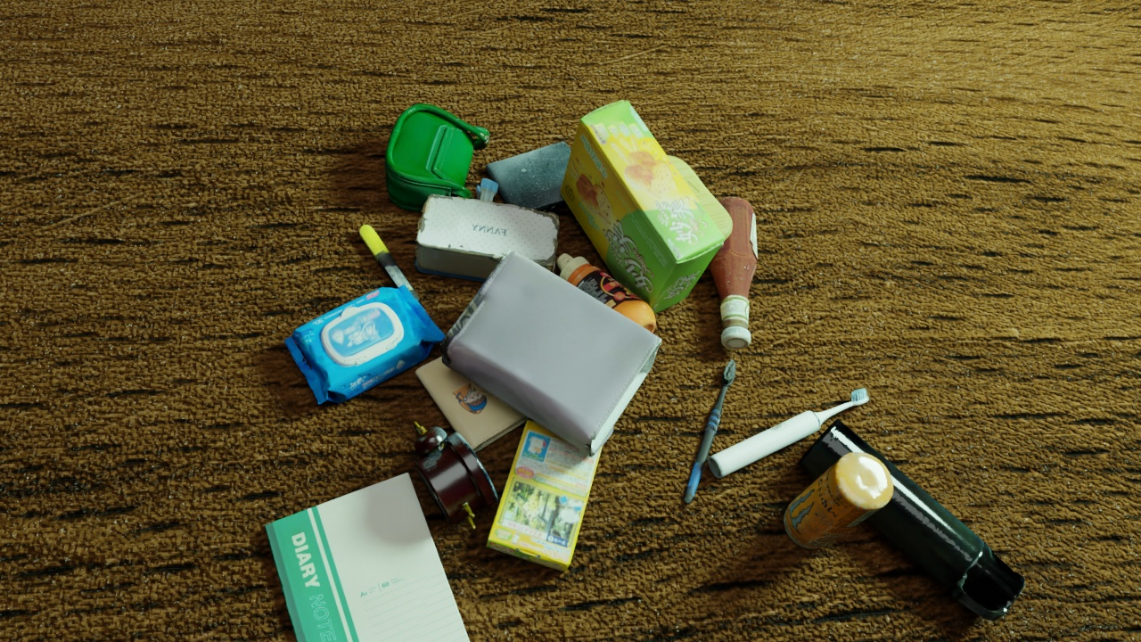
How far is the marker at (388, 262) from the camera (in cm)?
98.4
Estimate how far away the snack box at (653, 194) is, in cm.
96.7
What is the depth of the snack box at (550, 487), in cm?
85.6
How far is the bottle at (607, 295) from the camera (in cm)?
97.6
